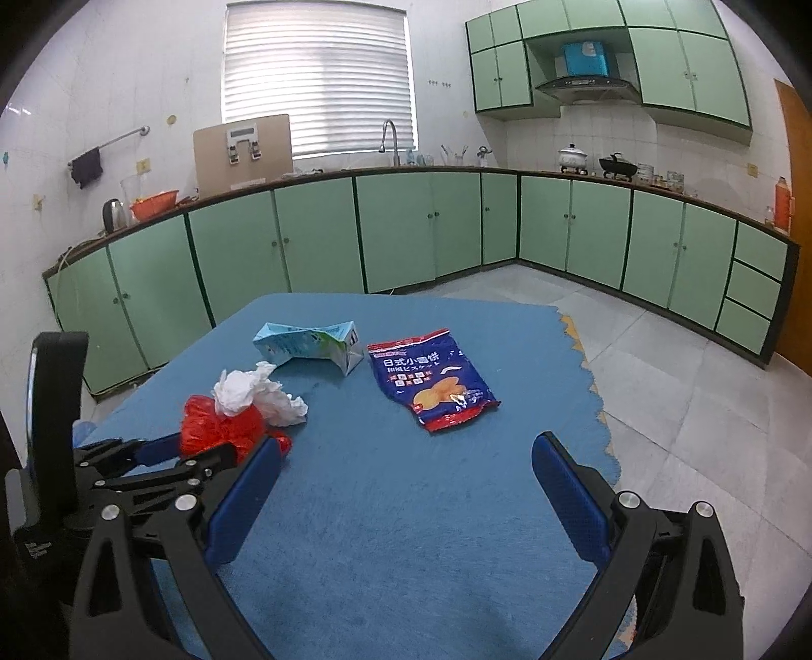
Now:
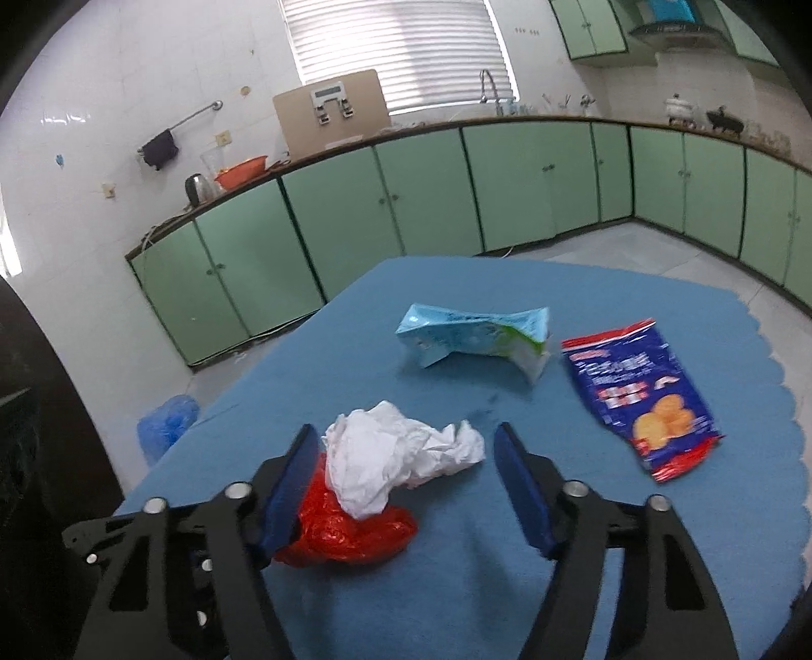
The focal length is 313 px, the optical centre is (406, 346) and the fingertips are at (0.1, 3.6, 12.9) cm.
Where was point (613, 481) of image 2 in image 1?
[393, 430]
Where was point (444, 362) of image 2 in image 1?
[288, 364]
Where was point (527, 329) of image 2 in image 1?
[337, 335]
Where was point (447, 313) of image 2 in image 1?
[288, 327]
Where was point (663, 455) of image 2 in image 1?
[434, 414]
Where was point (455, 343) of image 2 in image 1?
[294, 350]
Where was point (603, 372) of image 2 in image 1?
[397, 364]
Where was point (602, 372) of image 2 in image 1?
[396, 365]
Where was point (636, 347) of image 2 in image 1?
[429, 348]
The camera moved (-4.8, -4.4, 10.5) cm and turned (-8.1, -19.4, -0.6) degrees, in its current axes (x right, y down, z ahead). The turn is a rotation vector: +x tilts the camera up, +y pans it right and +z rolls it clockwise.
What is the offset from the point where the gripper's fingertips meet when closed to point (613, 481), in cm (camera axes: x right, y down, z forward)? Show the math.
In image 1: (393, 430)
Lens distortion: too large to triangulate
Estimated depth: about 13.8 cm
Right of the camera: about 11.9 cm
Down from the camera: about 7.8 cm
Offset = (right, down, depth) - fingertips = (11.9, 7.8, 13.8) - (0.1, 3.6, 12.9) = (11.8, 4.2, 0.9) cm
Would closing now pinch that exact spot? no
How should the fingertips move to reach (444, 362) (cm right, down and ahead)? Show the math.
In image 1: (288, 364)
Lens distortion: too large to triangulate
Estimated depth: about 26.6 cm
Right of the camera = (x - centre x) * depth / focal length = (444 - 406) * 26.6 / 313 = 3.2 cm
Down from the camera = (y - centre y) * depth / focal length = (362 - 346) * 26.6 / 313 = 1.4 cm
Offset = (right, down, depth) - fingertips = (3.2, 1.4, 26.6) - (0.1, 3.6, 12.9) = (3.1, -2.2, 13.7) cm
Would closing now pinch that exact spot? no
